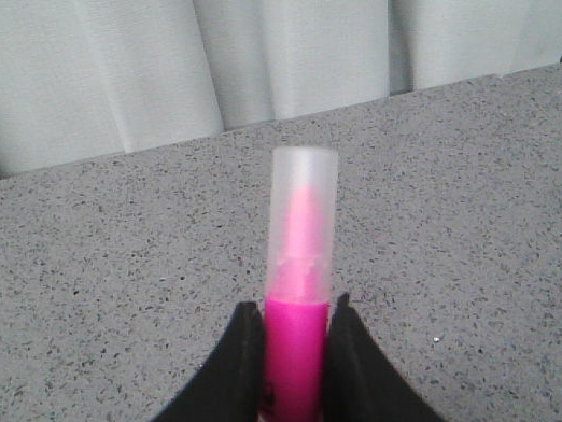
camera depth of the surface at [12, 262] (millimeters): 309
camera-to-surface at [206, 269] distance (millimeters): 297
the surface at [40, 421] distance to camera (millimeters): 244
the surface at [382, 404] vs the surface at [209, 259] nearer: surface at [382, 404]
